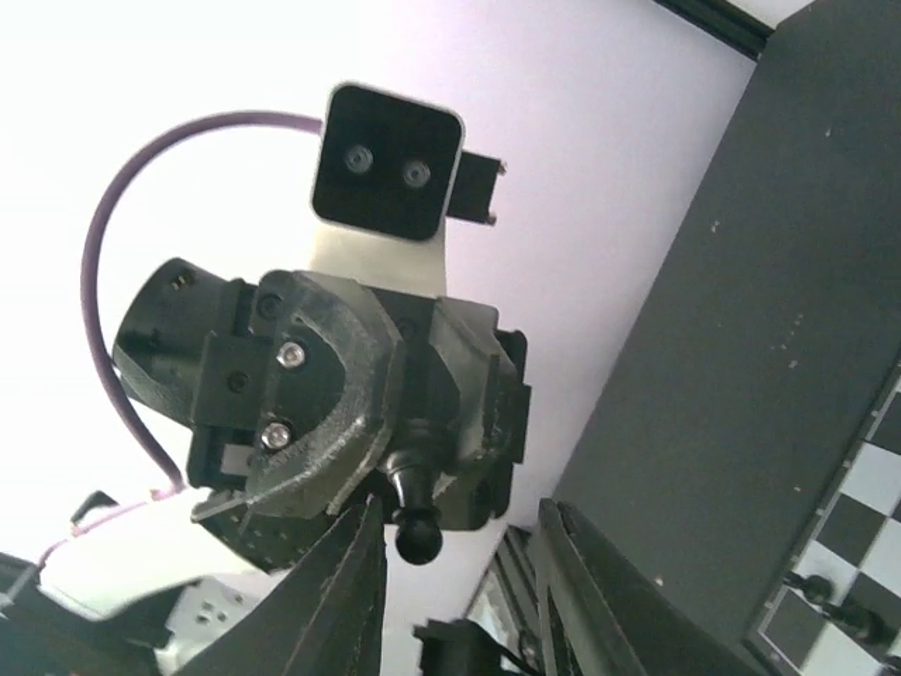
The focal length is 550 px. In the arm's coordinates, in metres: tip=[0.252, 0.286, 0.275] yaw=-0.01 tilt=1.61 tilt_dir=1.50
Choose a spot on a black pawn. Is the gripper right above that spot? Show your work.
Black pawn: at (413, 530)
Spot straight below the gripper: (460, 531)
Error right in the image ≈ -0.001 m
Error up in the image ≈ -0.003 m
Image right, in the arm's axes = (cos(yaw), sin(yaw)) = (cos(-0.01), sin(-0.01)) = (1.000, -0.010)
Image up, in the arm's axes = (-sin(yaw), cos(yaw)) = (0.010, 1.000)
Move = error right × image right + error up × image up = -0.001 × (1.000, -0.010) + (-0.003) × (0.010, 1.000) = (-0.001, -0.003) m
Goal = tip + move = (0.252, 0.286) + (-0.001, -0.003) = (0.251, 0.283) m
Length of the move = √((-0.001)² + (-0.003)²) = 0.003 m
Lined up (within 0.02 m)? 0.003 < 0.02, so yes
